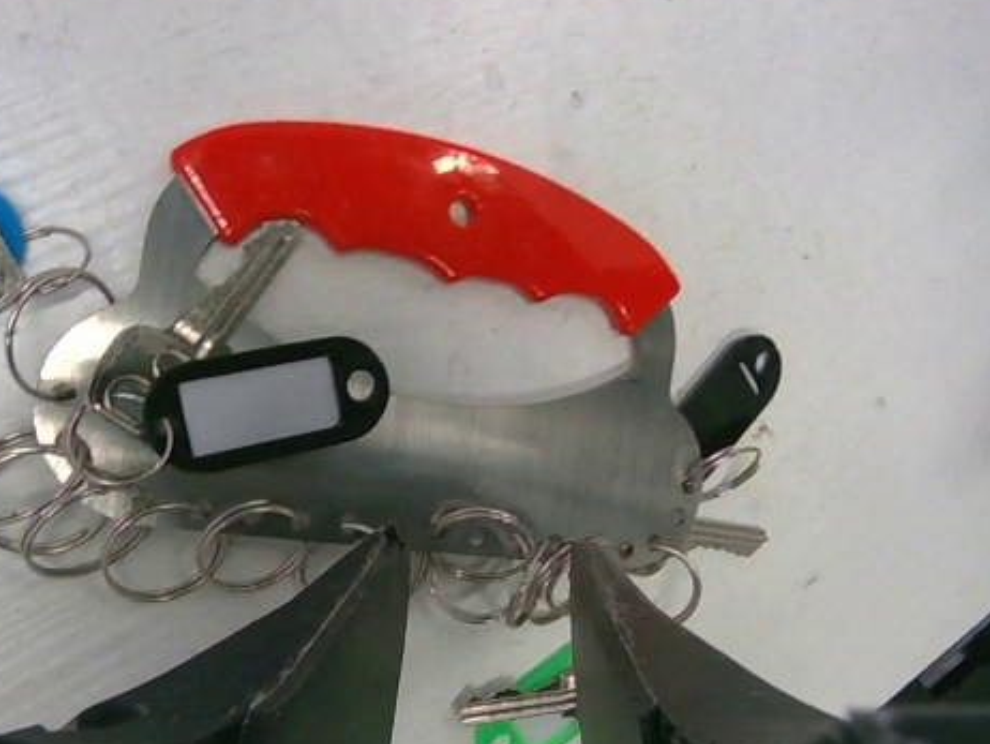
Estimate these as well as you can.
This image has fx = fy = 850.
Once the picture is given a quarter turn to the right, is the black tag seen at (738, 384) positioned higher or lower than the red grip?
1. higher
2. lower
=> 2. lower
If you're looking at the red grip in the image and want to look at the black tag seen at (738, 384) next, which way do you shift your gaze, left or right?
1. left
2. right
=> 2. right
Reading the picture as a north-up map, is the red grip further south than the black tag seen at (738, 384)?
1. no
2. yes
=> 1. no
